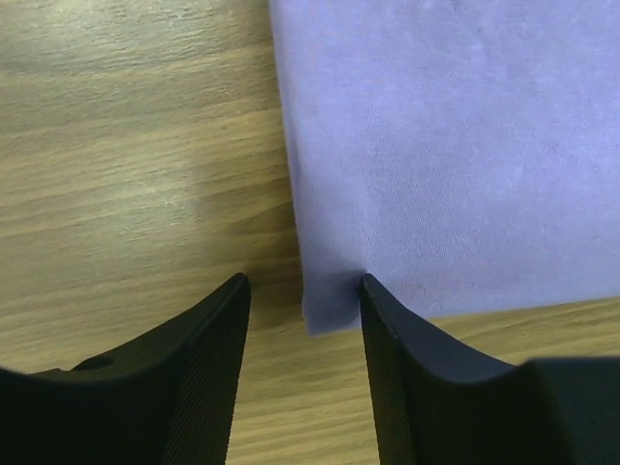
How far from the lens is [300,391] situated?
0.178 meters

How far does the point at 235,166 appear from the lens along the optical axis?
13.4cm

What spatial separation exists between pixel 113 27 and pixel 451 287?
0.137 meters

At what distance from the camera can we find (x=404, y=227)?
0.145 meters

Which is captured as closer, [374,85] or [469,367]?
[469,367]

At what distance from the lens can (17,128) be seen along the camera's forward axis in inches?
4.91

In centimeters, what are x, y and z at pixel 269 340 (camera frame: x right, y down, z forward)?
(-1.5, 4.2, 16.5)

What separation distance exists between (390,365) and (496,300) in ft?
0.294

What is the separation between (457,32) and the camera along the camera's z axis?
0.385 feet

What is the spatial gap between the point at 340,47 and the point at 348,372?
12.3 centimetres

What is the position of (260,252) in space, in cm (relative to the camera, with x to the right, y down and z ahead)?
(-1.7, 0.7, 14.8)

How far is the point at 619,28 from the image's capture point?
12.2 cm

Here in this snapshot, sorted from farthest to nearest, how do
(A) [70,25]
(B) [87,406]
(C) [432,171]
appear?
(C) [432,171] → (A) [70,25] → (B) [87,406]

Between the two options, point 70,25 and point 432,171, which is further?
point 432,171

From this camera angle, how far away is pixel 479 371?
68mm

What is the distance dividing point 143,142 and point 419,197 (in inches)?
3.50

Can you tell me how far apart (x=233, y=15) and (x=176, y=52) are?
19 millimetres

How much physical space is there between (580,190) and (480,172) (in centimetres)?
3.9

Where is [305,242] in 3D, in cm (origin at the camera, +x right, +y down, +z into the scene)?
(-0.1, 0.4, 14.6)

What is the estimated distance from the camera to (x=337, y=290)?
6.06 inches

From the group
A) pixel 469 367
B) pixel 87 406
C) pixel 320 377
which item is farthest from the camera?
pixel 320 377

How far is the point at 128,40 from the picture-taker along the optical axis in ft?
0.383

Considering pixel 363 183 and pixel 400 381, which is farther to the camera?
pixel 363 183
